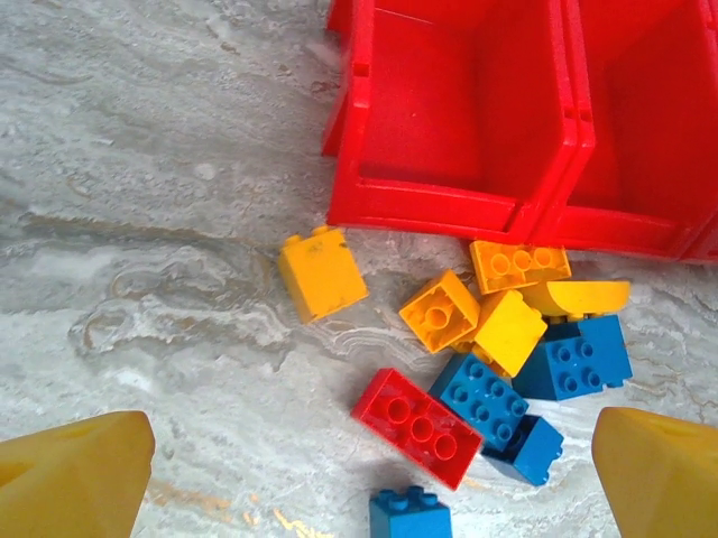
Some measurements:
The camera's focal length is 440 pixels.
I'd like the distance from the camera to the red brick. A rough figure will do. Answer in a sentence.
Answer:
The depth is 232 millimeters.
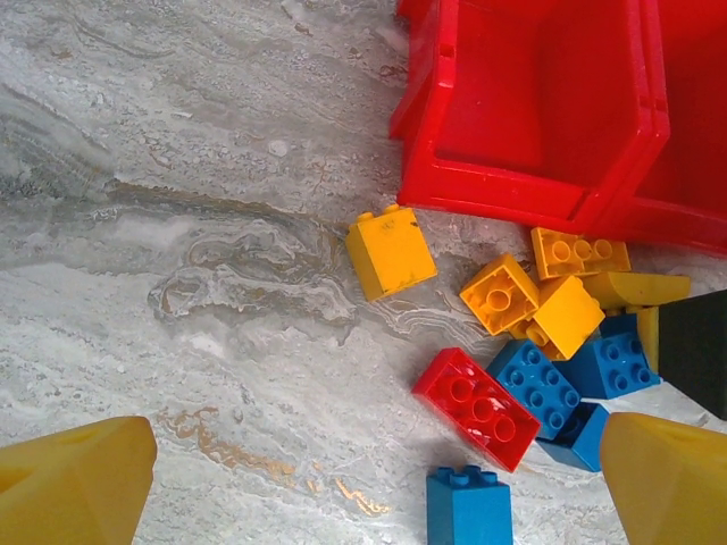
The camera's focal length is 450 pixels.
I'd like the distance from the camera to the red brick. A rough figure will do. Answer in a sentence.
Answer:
The depth is 240 millimeters.
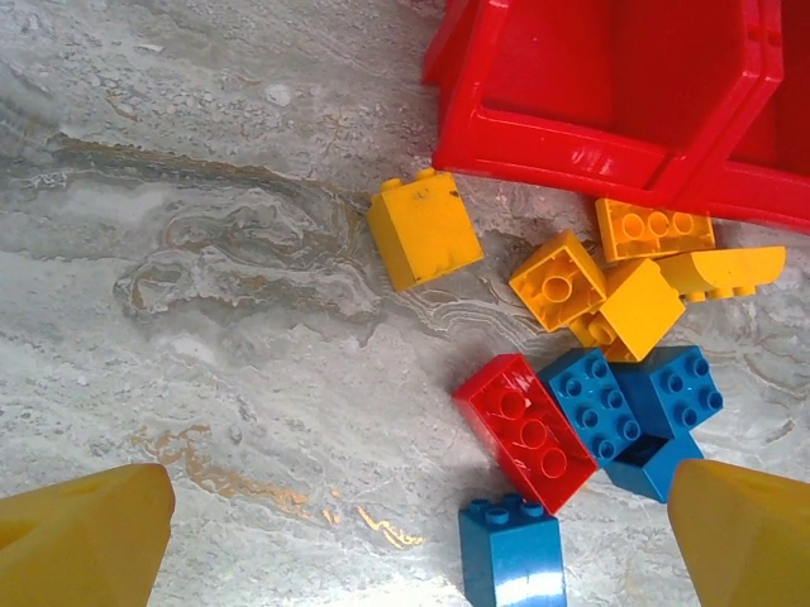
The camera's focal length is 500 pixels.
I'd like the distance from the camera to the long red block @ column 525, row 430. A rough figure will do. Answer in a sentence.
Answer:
The depth is 218 millimeters.
